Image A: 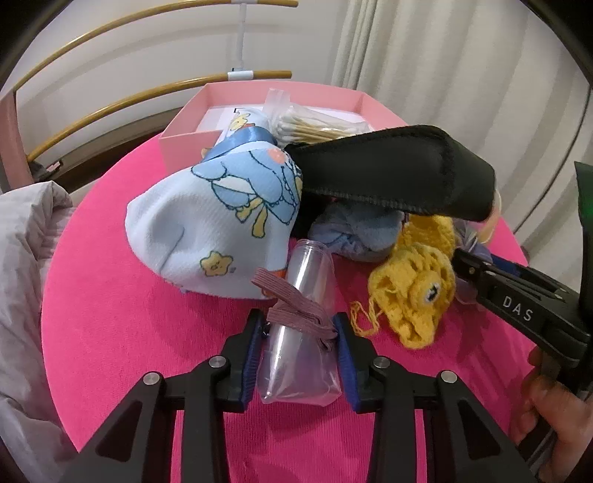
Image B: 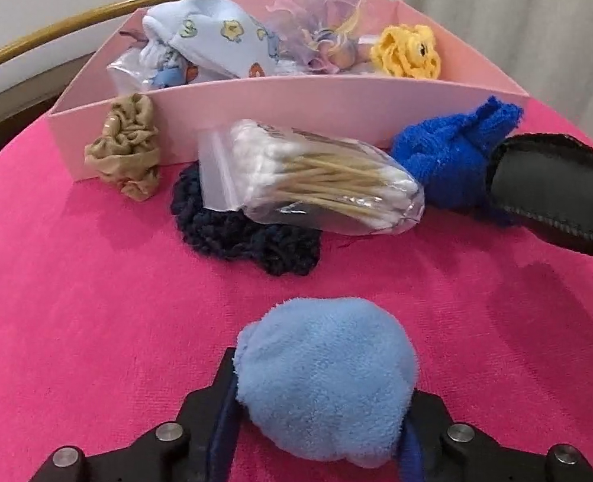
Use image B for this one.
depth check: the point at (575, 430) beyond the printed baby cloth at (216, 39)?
No
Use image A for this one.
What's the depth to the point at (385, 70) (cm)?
Approximately 100.5 centimetres
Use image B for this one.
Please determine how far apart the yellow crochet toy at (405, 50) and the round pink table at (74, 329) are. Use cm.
Approximately 25.3 centimetres
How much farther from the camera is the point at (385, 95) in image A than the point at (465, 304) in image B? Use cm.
97.2 centimetres
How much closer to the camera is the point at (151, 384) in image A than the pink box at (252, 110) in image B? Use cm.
13.0 centimetres
